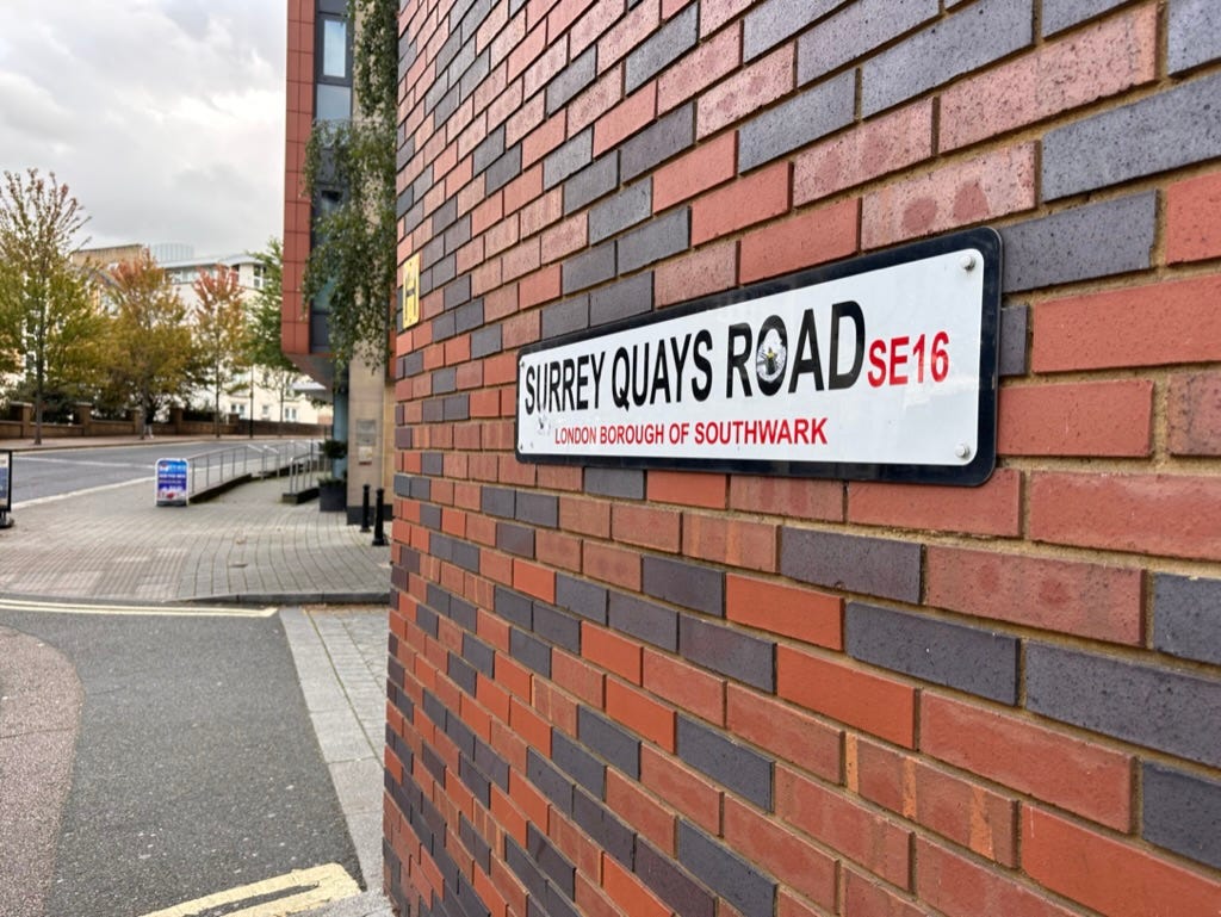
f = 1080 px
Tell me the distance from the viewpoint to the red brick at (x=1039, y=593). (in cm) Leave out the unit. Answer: 109.8
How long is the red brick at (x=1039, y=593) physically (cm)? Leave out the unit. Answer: 21.9
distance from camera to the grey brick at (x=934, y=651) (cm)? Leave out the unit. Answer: 119.0
